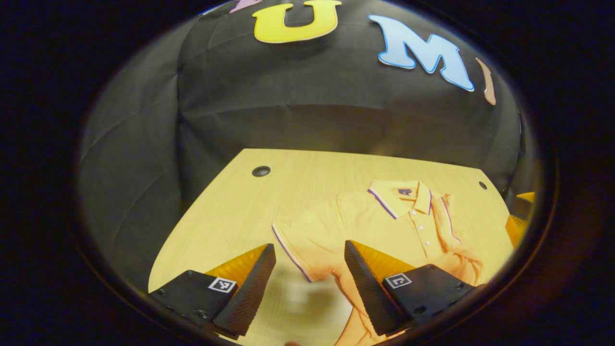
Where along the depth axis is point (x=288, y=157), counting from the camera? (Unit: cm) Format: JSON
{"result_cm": 51.8}
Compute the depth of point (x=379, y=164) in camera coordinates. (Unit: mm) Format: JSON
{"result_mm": 477}
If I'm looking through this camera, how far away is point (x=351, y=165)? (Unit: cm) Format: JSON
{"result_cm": 47.1}
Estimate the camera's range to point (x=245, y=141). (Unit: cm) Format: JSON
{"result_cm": 56.7}
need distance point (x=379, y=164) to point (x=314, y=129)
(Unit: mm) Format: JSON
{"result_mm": 257}
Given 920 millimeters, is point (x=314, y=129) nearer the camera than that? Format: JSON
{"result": true}
